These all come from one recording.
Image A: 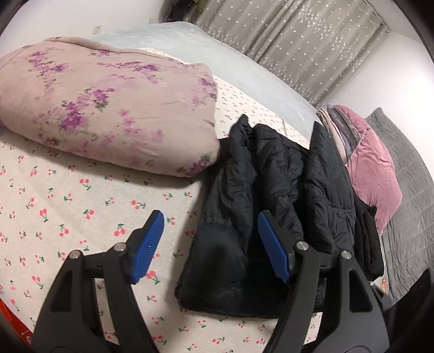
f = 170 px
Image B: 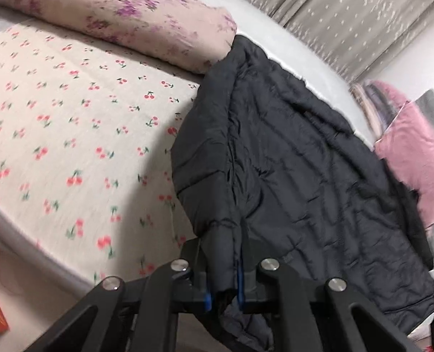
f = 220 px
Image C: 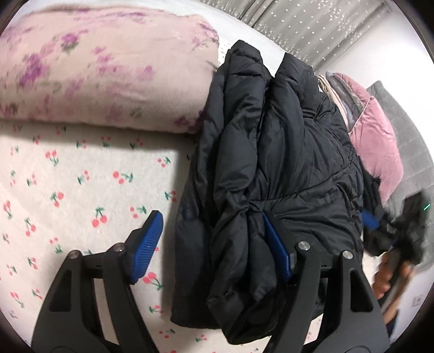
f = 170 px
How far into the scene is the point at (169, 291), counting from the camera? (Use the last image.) 12 cm
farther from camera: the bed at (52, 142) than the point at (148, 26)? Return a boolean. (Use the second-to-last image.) false
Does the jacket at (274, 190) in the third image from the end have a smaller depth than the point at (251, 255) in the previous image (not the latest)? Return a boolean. false
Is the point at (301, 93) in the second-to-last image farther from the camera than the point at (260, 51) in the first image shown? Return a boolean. false
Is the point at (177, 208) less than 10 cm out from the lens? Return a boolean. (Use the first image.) false
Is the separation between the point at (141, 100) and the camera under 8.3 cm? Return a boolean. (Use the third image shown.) false
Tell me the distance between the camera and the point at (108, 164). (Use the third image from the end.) 21 cm
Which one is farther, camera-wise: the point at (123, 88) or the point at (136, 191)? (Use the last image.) the point at (136, 191)
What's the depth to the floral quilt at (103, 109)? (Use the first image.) 17 cm
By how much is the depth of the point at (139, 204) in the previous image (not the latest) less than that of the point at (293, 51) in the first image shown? 138 cm
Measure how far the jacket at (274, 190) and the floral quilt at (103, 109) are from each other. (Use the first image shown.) 24 cm
